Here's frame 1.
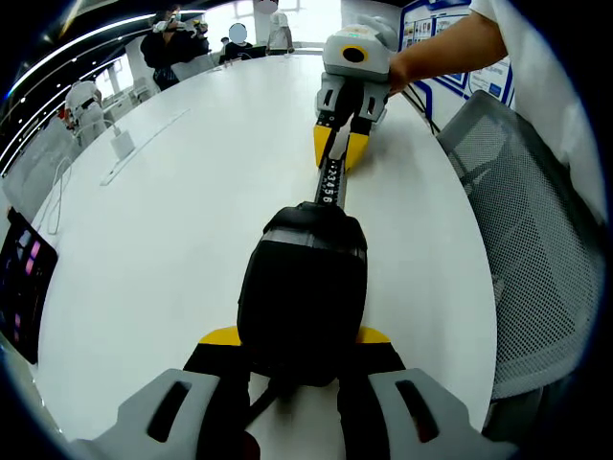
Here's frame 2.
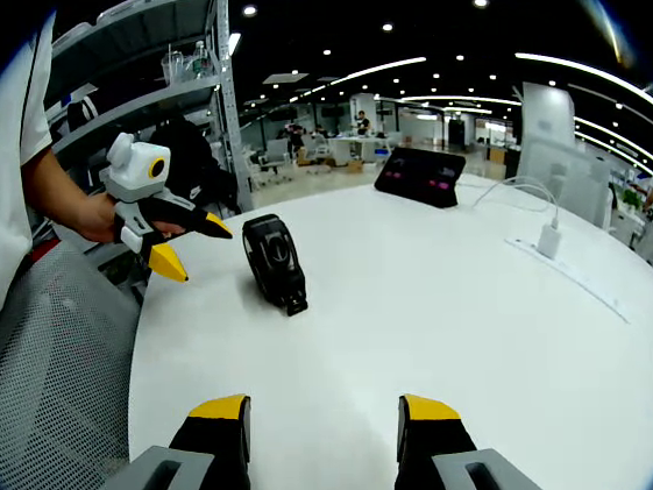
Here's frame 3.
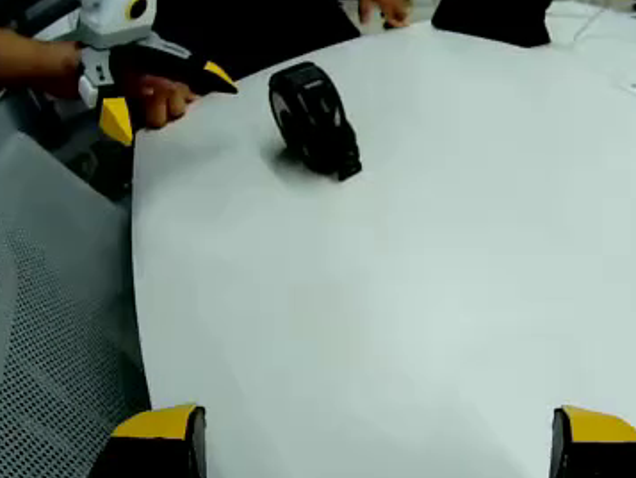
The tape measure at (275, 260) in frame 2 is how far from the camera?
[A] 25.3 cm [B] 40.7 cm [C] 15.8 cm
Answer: A
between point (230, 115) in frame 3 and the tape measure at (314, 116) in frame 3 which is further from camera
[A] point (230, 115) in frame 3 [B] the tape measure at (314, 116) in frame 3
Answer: A
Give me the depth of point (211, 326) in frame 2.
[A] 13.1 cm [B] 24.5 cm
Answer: B
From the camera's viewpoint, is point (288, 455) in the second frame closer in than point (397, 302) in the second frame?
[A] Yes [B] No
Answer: A
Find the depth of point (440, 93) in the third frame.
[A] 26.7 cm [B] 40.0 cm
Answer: B
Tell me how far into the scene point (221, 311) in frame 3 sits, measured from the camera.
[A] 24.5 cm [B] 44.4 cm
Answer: A
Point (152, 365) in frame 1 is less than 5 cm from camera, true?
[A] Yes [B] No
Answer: B
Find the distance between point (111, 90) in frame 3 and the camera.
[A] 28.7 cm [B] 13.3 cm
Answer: A
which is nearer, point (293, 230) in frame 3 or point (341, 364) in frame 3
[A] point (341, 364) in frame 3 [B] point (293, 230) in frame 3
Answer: A
